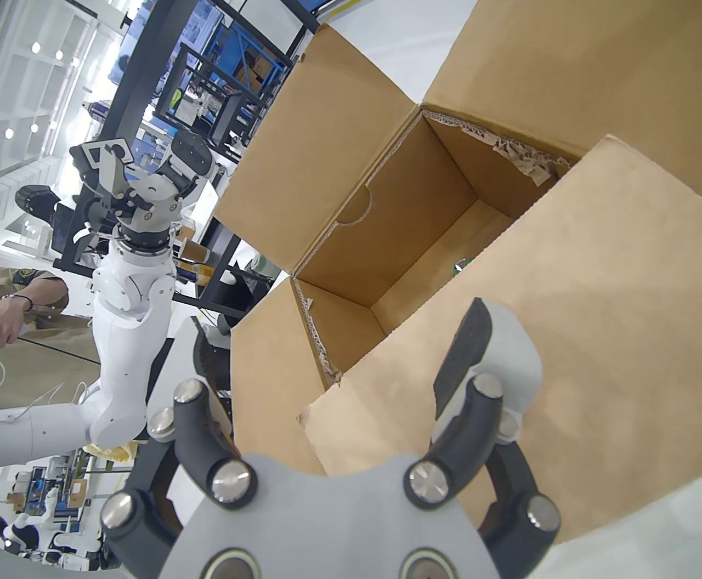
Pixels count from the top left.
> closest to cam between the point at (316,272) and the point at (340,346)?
Between the point at (340,346) and the point at (316,272), the nearer to the camera turns out to be the point at (340,346).
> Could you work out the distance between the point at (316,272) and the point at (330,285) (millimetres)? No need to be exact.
The vector from the point at (316,272) to the point at (330,285) has a length of 34 mm.
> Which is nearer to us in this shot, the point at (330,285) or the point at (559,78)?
In the depth comparison of the point at (330,285) and the point at (559,78), the closer one is the point at (559,78).
